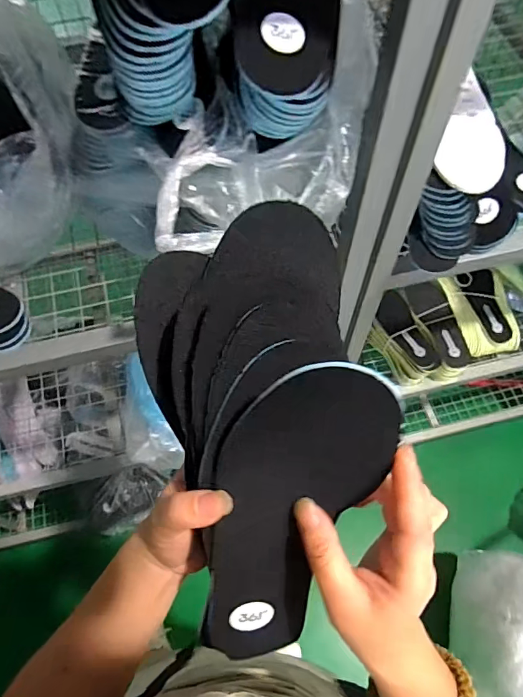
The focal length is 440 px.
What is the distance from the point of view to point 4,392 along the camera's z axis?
1022mm

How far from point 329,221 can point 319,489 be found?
8.22 inches

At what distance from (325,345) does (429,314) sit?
72.9 centimetres

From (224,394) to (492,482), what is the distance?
1.341 metres

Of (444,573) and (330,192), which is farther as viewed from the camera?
(444,573)

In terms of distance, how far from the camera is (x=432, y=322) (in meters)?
0.880

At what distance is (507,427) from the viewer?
129.1cm

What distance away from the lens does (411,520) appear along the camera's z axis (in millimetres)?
191

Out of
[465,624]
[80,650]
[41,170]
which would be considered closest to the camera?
[80,650]

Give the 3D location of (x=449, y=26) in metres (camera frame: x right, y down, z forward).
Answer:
(0.117, -0.191, 0.323)

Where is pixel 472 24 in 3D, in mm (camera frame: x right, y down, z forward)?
(133, -196, 328)

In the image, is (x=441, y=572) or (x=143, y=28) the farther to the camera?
(x=441, y=572)

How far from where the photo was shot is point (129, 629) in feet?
0.870

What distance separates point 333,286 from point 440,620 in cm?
109.8

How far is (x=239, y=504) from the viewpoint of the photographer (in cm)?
22.3

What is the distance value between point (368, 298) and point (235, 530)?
385 millimetres

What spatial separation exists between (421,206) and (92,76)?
314 millimetres

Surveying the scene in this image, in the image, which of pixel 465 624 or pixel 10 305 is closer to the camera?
pixel 10 305

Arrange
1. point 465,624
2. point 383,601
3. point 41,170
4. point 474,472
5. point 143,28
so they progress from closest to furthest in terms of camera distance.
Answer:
point 383,601 < point 143,28 < point 41,170 < point 465,624 < point 474,472

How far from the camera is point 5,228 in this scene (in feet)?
1.675

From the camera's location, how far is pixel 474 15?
325mm

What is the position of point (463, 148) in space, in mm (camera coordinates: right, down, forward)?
(191, -179, 466)

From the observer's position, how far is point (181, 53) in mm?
347
